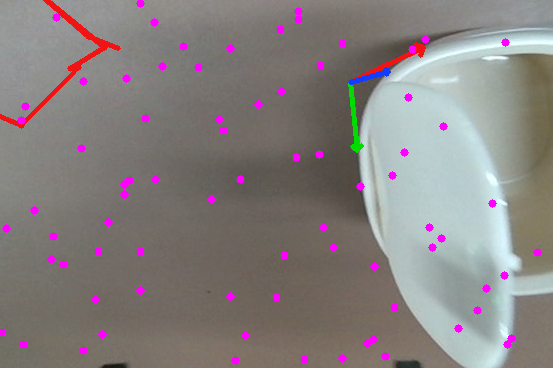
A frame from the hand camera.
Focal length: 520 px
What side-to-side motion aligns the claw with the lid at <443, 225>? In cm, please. The TCP must translate sideways to align with the lid at <443, 225>, by 7.0 cm to the right.
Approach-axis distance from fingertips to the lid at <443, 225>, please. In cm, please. The axial distance from the jaws to the lid at <443, 225> is 6.5 cm.
